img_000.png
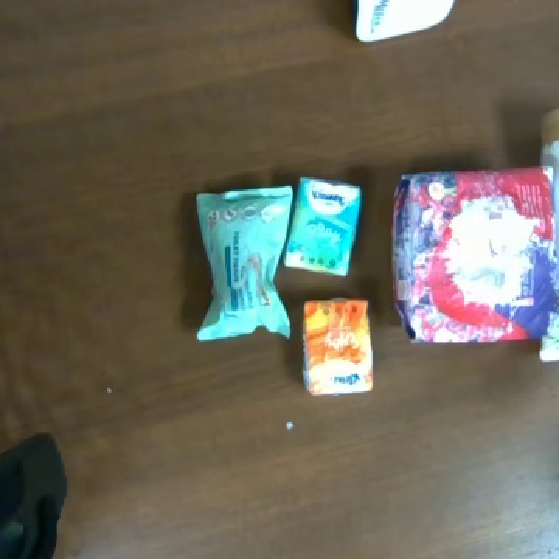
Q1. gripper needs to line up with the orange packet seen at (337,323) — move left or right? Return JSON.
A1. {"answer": "right"}

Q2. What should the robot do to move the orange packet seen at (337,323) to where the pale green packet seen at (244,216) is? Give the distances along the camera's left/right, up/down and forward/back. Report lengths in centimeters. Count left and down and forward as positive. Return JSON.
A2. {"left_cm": 7.4, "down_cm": -8.5, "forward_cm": -1.1}

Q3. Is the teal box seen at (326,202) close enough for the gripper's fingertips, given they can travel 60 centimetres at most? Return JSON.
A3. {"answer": true}

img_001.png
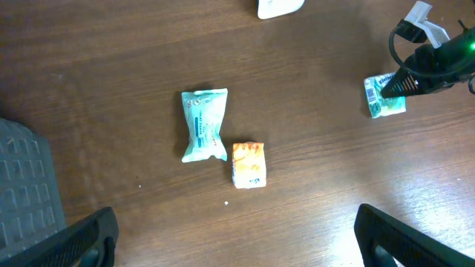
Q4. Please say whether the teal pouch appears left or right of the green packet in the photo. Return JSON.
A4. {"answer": "left"}

